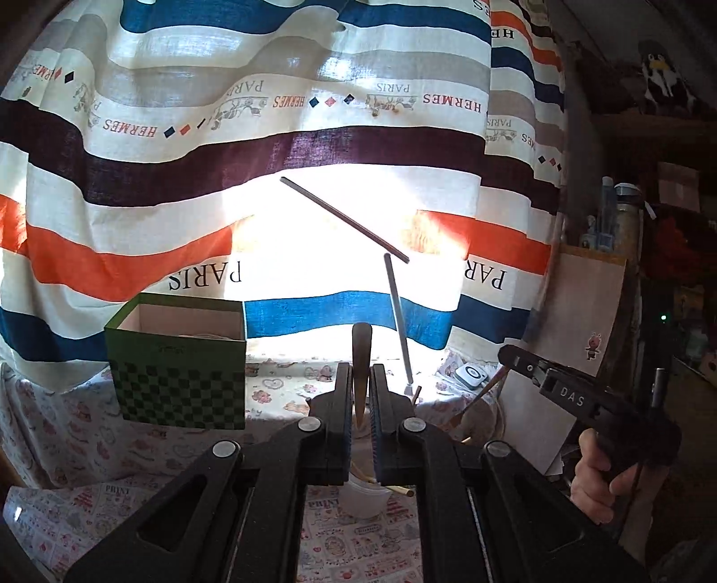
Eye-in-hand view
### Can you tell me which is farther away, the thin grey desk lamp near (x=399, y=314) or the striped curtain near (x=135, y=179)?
the thin grey desk lamp

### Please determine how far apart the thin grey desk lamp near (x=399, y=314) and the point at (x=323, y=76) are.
roughly 40.3 cm

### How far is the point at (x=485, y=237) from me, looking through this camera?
roughly 44.4 cm

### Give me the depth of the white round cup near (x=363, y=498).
roughly 31.7 cm

